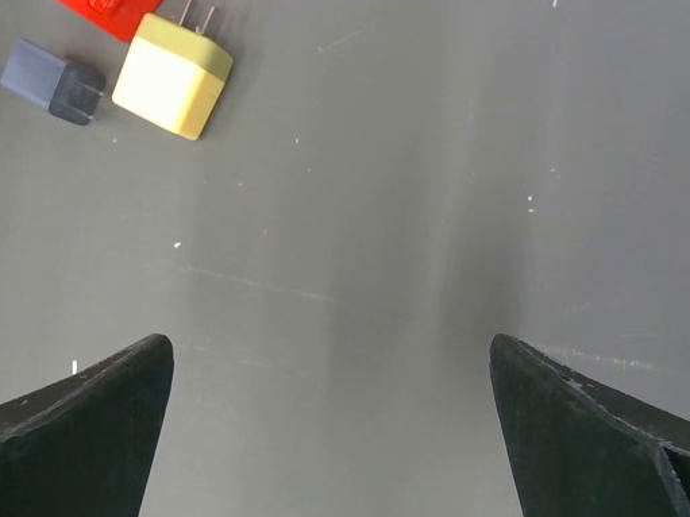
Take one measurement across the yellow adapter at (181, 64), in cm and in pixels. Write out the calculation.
True size ≈ 4.5 cm
Edges: (131, 43), (224, 83)
Size in pixels = √((224 − 131)² + (83 − 43)²) = 101 px
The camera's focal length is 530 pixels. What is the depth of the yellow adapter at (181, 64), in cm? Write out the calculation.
Depth = focal length × true size / size in pixels = 530 × 4.5 / 101 = 23.6 cm
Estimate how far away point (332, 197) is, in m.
0.249
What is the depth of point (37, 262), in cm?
29.0
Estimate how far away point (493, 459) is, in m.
0.231
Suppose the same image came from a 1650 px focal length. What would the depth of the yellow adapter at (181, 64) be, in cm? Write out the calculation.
Depth = focal length × true size / size in pixels = 1650 × 4.5 / 101 = 73.5 cm
